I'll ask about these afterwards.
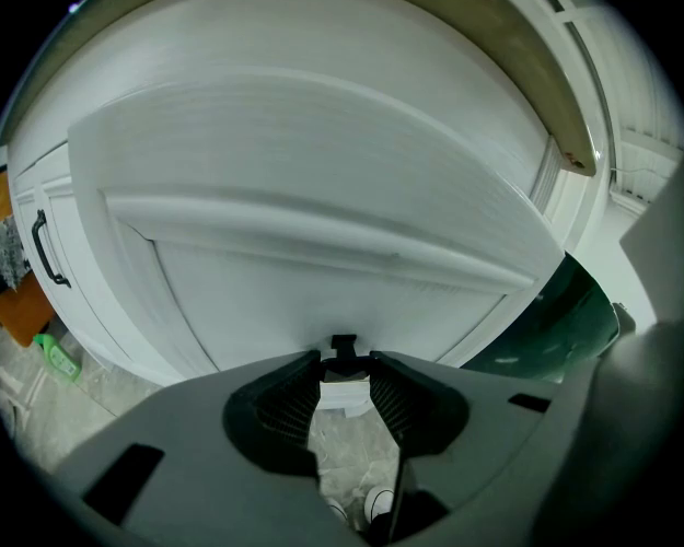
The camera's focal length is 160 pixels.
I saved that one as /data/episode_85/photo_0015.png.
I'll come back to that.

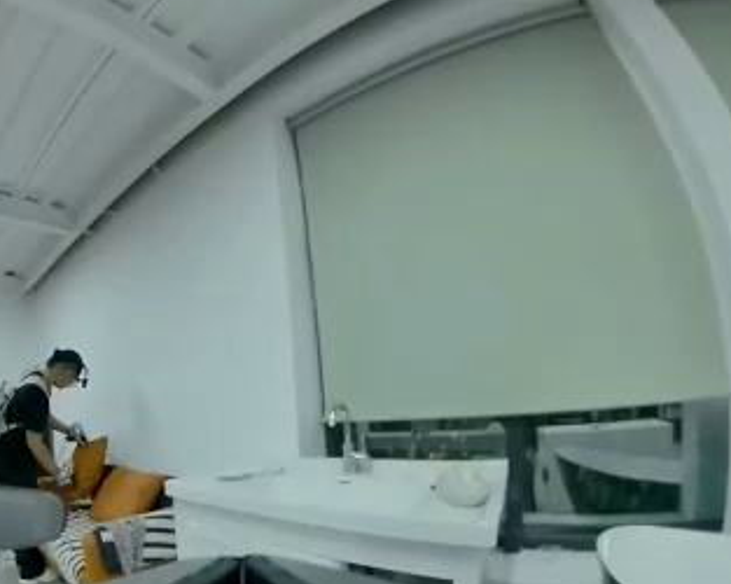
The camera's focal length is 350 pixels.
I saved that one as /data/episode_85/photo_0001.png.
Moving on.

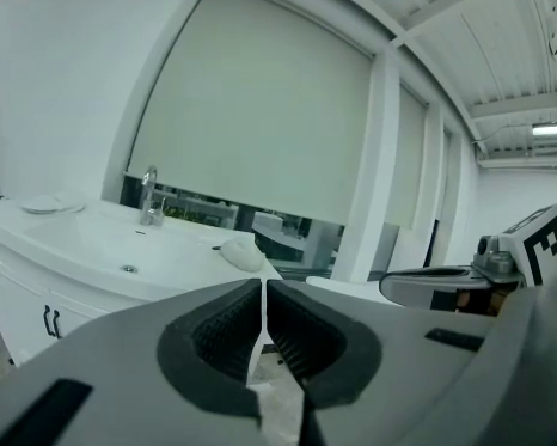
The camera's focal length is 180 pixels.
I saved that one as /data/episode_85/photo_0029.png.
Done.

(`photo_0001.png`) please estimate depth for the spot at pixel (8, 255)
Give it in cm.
Approximately 251.1 cm
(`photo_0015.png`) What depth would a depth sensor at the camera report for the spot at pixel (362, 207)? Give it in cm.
Approximately 5.9 cm
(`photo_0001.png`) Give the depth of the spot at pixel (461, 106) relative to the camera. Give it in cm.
Approximately 155.9 cm
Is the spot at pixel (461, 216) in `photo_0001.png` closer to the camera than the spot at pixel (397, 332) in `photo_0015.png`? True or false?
False
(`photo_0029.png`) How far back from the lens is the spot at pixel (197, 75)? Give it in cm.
Approximately 75.5 cm
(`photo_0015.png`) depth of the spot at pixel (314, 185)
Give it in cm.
Approximately 5.2 cm
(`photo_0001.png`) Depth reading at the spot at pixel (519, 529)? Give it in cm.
Approximately 117.4 cm
